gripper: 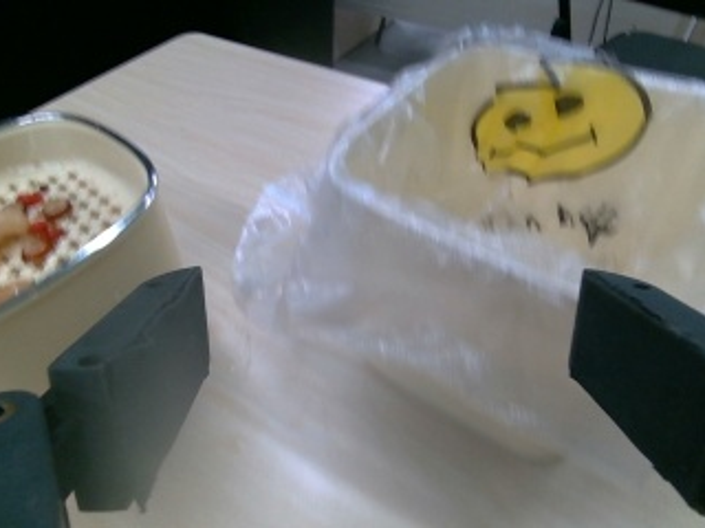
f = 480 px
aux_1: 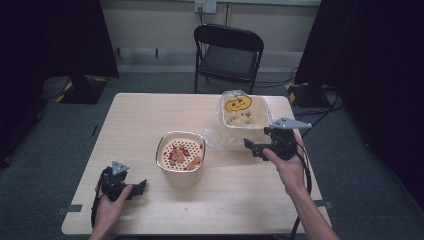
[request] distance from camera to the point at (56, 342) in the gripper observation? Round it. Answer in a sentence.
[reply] The point at (56, 342) in the gripper observation lies at roughly 22 cm from the camera.
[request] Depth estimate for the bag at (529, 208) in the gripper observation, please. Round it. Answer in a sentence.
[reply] The depth at the bag at (529, 208) in the gripper observation is 31 cm.
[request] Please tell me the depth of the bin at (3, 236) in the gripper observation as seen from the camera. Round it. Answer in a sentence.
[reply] The bin at (3, 236) in the gripper observation is at a depth of 25 cm.
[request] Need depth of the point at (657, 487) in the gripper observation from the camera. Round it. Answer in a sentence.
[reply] The distance from the camera to the point at (657, 487) in the gripper observation is 26 cm.
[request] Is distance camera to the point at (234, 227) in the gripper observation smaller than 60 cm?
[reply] Yes.
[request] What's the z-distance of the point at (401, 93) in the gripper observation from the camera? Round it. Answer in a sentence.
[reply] The depth of the point at (401, 93) in the gripper observation is 28 cm.
